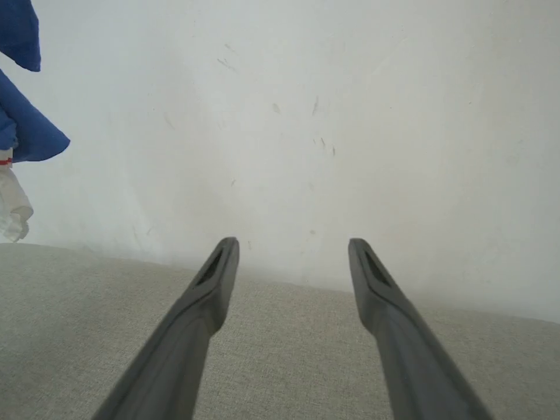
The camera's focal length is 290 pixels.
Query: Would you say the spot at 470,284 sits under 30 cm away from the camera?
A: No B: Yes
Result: A: No
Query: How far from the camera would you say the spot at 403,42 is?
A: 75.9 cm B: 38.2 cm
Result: B: 38.2 cm
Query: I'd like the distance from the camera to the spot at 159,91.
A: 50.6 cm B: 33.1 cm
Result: A: 50.6 cm
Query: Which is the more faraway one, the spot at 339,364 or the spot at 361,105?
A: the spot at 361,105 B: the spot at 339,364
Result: A: the spot at 361,105
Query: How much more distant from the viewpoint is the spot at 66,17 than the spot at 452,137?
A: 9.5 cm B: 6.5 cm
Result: A: 9.5 cm
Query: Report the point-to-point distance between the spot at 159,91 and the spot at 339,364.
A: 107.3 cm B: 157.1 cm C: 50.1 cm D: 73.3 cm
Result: C: 50.1 cm
